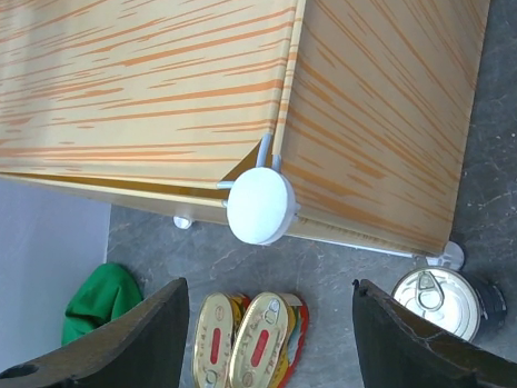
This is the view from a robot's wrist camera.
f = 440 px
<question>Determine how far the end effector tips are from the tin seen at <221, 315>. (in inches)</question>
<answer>17.5 inches</answer>
